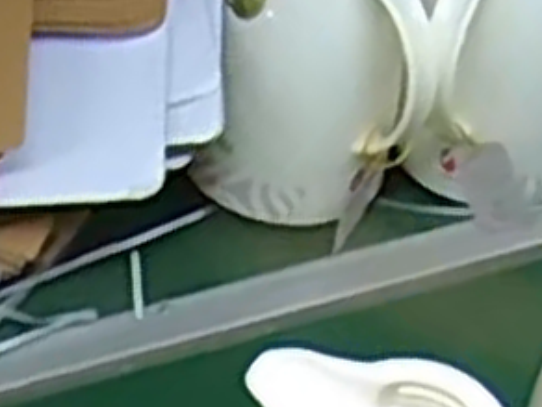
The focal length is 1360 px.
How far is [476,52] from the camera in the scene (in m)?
0.914

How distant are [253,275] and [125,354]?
115 millimetres

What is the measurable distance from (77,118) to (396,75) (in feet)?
0.682

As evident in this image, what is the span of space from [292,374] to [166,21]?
0.339 meters

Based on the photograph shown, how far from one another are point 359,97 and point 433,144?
2.82 inches

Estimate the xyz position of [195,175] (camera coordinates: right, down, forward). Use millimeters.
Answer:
(-53, -20, 958)

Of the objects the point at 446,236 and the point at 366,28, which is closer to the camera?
the point at 366,28

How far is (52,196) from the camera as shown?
0.835m

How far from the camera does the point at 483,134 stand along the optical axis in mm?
937

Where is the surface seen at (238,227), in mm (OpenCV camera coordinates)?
(-23, 17, 968)

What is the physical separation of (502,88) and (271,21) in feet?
0.559

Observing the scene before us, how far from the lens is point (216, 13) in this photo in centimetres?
88.7

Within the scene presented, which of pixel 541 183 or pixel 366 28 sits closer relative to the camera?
pixel 366 28

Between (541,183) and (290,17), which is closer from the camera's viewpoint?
(290,17)

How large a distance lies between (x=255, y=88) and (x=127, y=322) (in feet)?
0.584

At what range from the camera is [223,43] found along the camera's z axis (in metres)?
0.885

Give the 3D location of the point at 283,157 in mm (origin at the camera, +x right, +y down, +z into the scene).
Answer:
(8, -32, 932)

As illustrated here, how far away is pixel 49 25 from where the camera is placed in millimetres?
864

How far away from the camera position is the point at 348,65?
88.9cm

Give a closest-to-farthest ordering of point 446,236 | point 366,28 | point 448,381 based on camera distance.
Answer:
point 448,381
point 366,28
point 446,236

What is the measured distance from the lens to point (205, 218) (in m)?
0.967

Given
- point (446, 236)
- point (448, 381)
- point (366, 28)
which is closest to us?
point (448, 381)

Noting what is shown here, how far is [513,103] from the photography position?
0.944m
